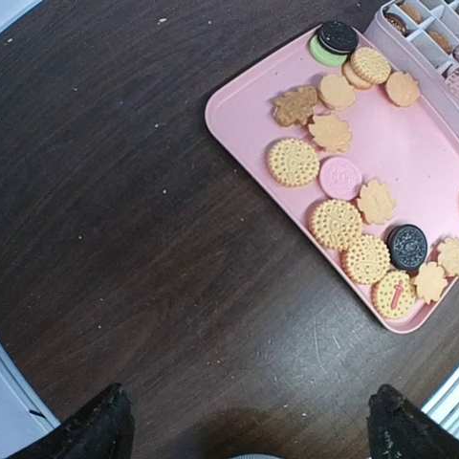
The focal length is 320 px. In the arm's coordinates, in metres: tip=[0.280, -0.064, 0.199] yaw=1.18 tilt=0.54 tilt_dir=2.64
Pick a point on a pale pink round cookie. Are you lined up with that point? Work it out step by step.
Pale pink round cookie: at (339, 174)
Where the gripper would land: (236, 322)
Offset right in the image ≈ 0.097 m
Offset up in the image ≈ 0.138 m
Image right, in the arm's axes = (cos(yaw), sin(yaw)) = (cos(1.18), sin(1.18)) = (0.381, 0.925)
Image up, in the arm's axes = (-sin(yaw), cos(yaw)) = (-0.925, 0.381)
Move = offset right × image right + offset up × image up = 0.097 × (0.381, 0.925) + 0.138 × (-0.925, 0.381) = (-0.091, 0.142) m
New position = tip + move = (0.280, -0.064) + (-0.091, 0.142) = (0.189, 0.078) m
Length of the move = √((-0.091)² + 0.142²) = 0.169 m
Lined up (within 0.02 m)? 0.169 ≥ 0.02, so no
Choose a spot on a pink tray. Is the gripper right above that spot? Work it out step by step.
Pink tray: at (404, 147)
Where the gripper would land: (236, 322)
Offset right in the image ≈ 0.177 m
Offset up in the image ≈ 0.177 m
Image right, in the arm's axes = (cos(yaw), sin(yaw)) = (cos(1.18), sin(1.18)) = (0.381, 0.925)
Image up, in the arm's axes = (-sin(yaw), cos(yaw)) = (-0.925, 0.381)
Move = offset right × image right + offset up × image up = 0.177 × (0.381, 0.925) + 0.177 × (-0.925, 0.381) = (-0.096, 0.231) m
New position = tip + move = (0.280, -0.064) + (-0.096, 0.231) = (0.184, 0.167) m
Length of the move = √((-0.096)² + 0.231²) = 0.250 m
Lined up (within 0.02 m)? 0.250 ≥ 0.02, so no
